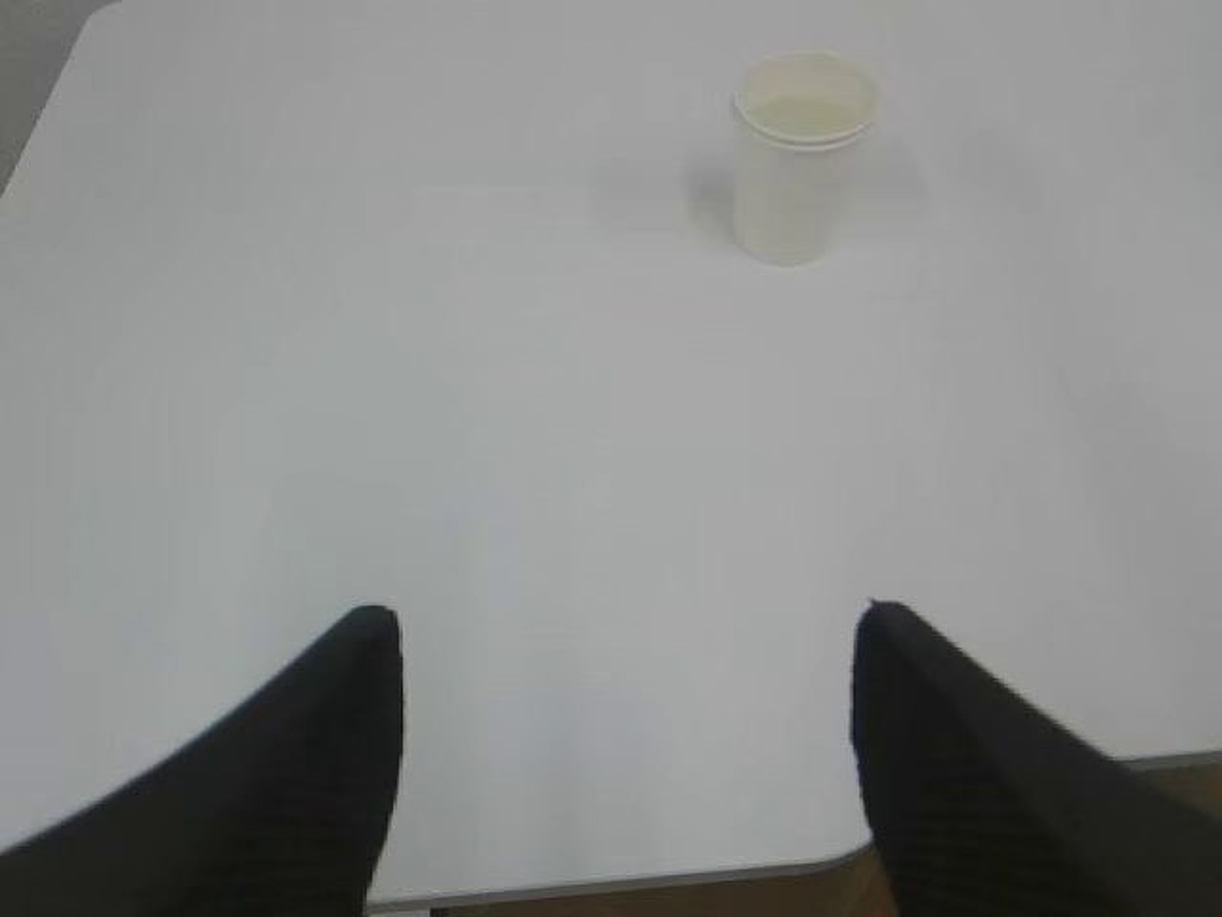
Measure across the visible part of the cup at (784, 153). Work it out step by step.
Actual span ≈ 5.5 cm
Endpoints: (738, 139), (851, 174)
Span in pixels = √((851 - 738)² + (174 - 139)²) = 118 px
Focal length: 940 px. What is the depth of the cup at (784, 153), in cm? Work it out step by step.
Distance = focal length · actual span / span in pixels = 940 · 5.5 / 118 = 43.8 cm
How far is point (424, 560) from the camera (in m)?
0.38
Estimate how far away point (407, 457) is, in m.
0.41
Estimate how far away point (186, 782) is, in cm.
7.7
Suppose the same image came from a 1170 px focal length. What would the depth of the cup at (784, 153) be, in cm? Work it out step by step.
Distance = focal length · actual span / span in pixels = 1170 · 5.5 / 118 = 54.5 cm
